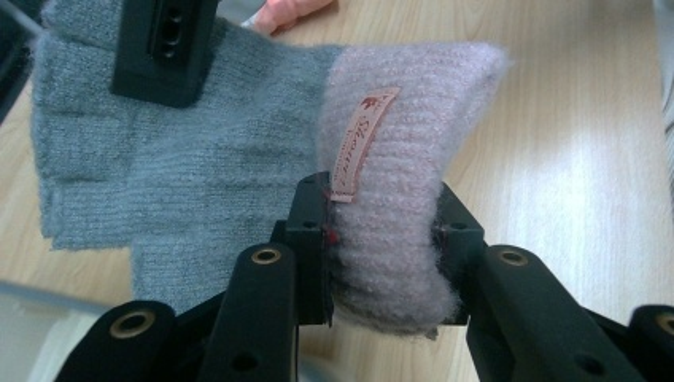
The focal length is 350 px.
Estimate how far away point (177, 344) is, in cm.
5.9
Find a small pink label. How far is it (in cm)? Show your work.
Pixel: (363, 123)
Opposite edges: (334, 201), (381, 89)
Apparent size = √((381 - 334)² + (201 - 89)²) = 121 px
True size ≈ 3.4 cm
Distance = focal length · true size / apparent size = 350 · 3.4 / 121 = 9.8 cm
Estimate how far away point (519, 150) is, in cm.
23.8
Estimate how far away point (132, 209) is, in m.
0.119
